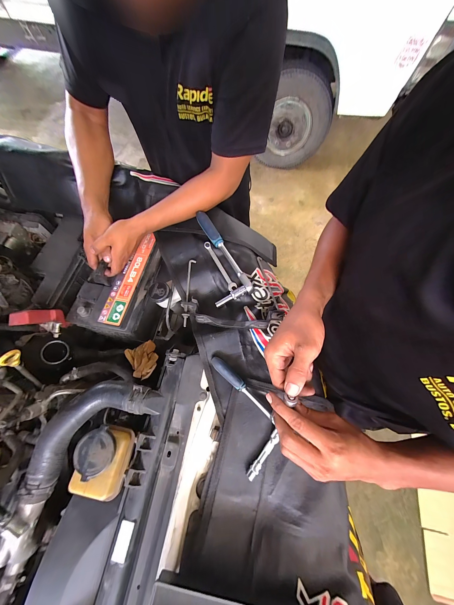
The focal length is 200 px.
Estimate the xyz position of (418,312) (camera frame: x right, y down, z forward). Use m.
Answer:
(0.184, 0.009, 0.195)

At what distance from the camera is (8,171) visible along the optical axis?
492mm

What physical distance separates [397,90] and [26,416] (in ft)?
9.360

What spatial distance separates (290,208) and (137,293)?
1984mm

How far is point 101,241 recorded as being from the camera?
1.404 feet

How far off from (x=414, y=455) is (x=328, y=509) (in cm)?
18.2

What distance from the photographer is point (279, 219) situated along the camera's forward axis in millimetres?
1986

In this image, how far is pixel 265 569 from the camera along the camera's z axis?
305 mm

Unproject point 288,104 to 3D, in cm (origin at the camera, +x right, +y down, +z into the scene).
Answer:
(57.6, -186.0, 191.5)

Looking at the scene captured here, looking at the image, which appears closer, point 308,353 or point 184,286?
point 308,353

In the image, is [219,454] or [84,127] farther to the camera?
[84,127]

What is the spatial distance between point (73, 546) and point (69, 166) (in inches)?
29.20

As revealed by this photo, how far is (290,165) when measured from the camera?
2.371 metres

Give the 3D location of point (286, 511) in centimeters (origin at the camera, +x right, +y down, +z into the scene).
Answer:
(9.8, 34.4, 33.7)

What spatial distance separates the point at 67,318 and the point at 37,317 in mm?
64

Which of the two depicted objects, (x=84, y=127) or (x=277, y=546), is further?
(x=84, y=127)

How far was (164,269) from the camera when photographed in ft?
1.907

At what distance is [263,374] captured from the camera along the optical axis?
42.5cm

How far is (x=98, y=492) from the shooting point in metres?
0.330

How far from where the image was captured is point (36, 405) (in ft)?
1.312

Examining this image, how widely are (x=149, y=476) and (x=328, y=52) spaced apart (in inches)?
113.97

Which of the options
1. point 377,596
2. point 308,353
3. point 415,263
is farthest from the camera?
point 377,596

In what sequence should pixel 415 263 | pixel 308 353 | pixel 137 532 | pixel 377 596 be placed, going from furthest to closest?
pixel 377 596 → pixel 137 532 → pixel 308 353 → pixel 415 263
